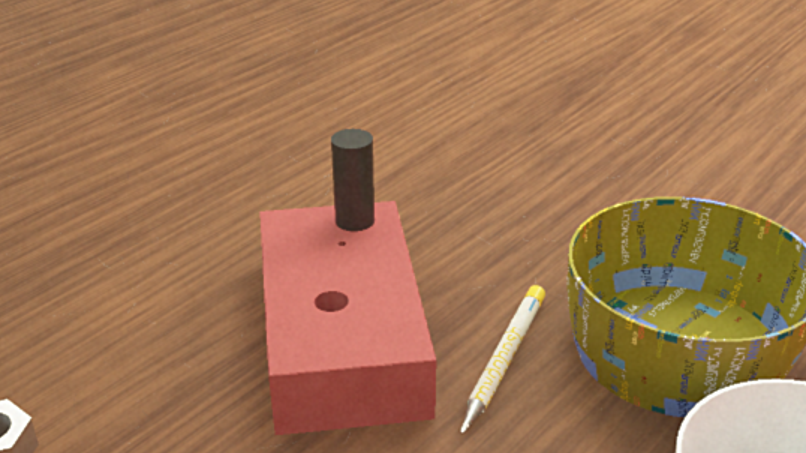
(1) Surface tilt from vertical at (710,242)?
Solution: ~8°
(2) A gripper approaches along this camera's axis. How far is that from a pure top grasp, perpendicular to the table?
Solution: ~57°
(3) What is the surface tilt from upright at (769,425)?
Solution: ~7°
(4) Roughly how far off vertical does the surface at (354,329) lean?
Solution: ~90°
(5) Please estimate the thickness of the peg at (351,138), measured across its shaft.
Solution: ~2.2 cm
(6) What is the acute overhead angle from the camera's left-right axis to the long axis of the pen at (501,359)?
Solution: ~67°
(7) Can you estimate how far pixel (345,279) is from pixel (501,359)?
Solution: ~8.6 cm
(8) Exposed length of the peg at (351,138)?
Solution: ~5.0 cm
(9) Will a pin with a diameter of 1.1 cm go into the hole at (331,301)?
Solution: yes
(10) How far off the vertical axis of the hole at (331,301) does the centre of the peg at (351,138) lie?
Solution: ~7.3 cm
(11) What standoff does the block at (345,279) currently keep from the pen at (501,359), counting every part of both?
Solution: ~1.4 cm
